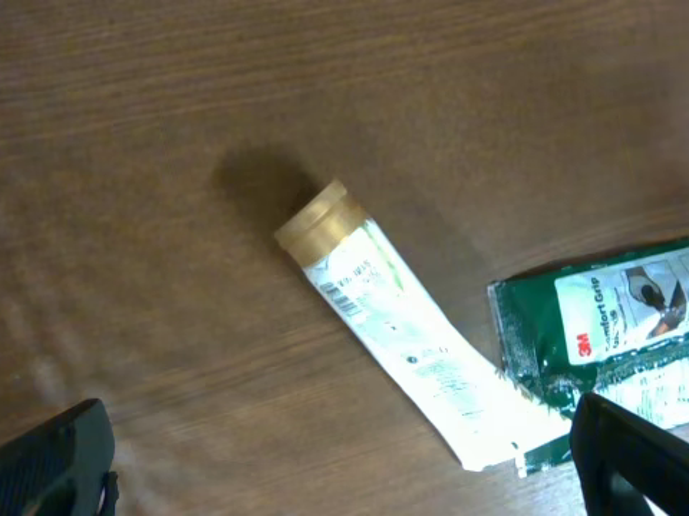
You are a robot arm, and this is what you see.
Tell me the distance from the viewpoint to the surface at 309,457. Roughly 300 mm
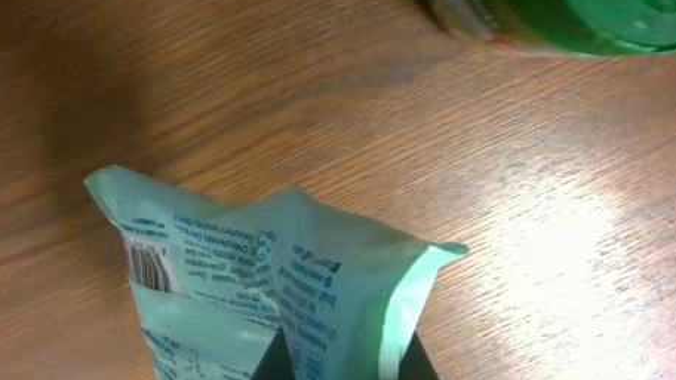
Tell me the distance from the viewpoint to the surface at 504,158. Roughly 204 mm
